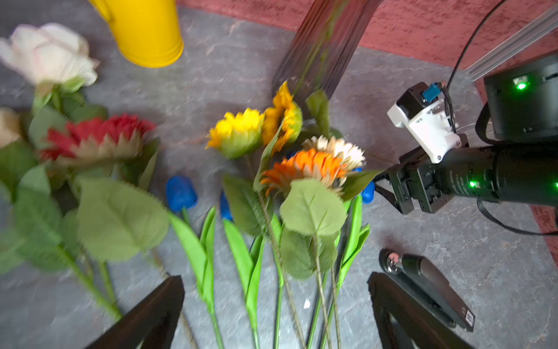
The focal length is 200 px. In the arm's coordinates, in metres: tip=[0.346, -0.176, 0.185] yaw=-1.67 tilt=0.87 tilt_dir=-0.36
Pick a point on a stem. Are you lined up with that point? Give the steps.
Stem: at (62, 253)
Spot straight below the gripper: (238, 265)
Error right in the picture: about -0.177 m
Error up in the picture: about 0.014 m
Picture right, in the arm's axes = (cos(yaw), sin(yaw)) = (cos(-1.67), sin(-1.67)) = (-0.099, -0.995)
Picture up, in the arm's axes = (-sin(yaw), cos(yaw)) = (0.995, -0.099)
Move = error right * picture right + error up * picture up = -0.177 * (-0.099, -0.995) + 0.014 * (0.995, -0.099) = (0.031, 0.175) m
Goal = tip + move = (0.346, -0.176) + (0.031, 0.175) = (0.377, -0.001) m
Length of the move = sqrt(0.031^2 + 0.175^2) = 0.178 m
Lined up (within 0.02 m)? 0.178 >= 0.02, so no
